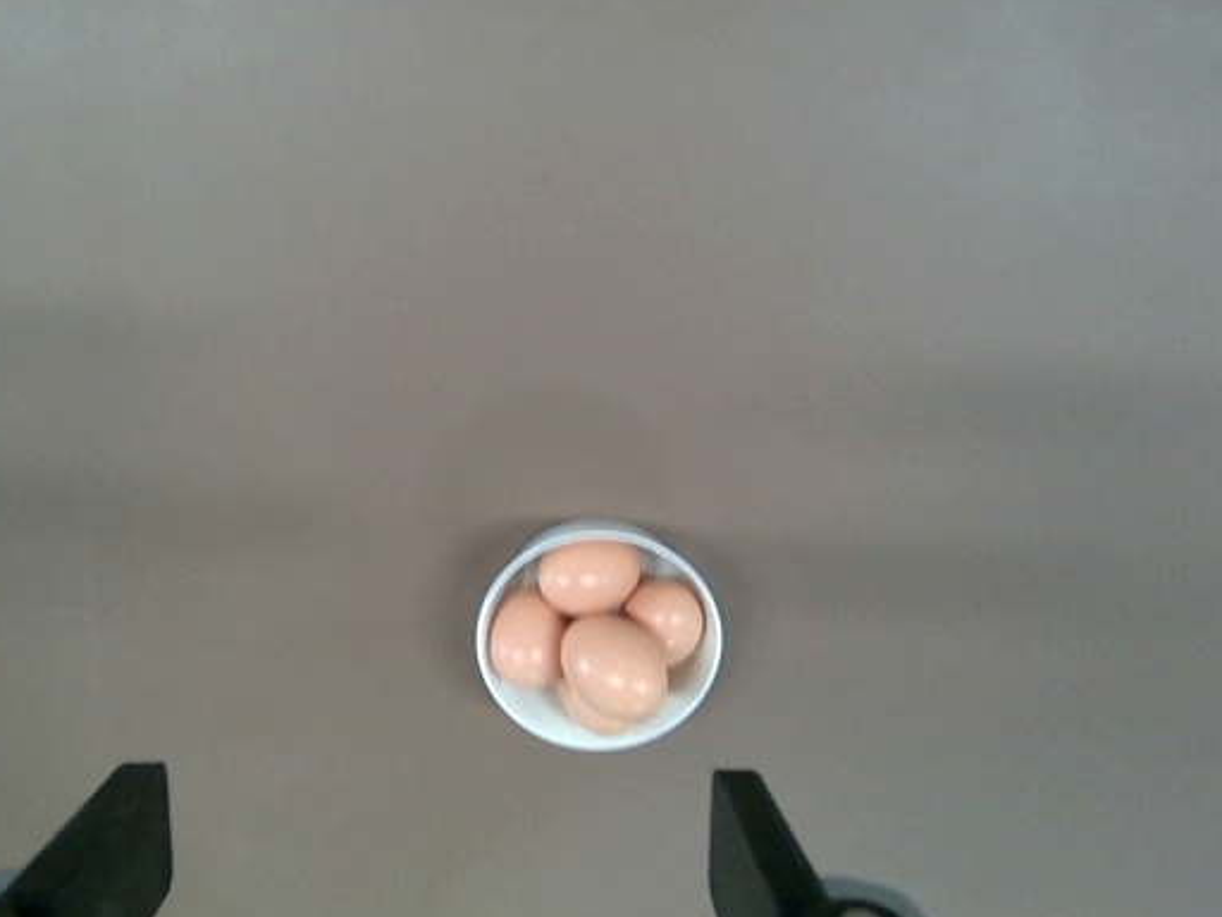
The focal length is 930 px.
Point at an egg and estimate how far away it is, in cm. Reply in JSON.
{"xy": [612, 657], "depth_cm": 42.1}
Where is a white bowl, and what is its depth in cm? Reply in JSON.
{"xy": [533, 710], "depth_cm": 46.4}
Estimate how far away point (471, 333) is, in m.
0.447
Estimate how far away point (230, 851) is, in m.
0.550
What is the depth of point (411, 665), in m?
0.505
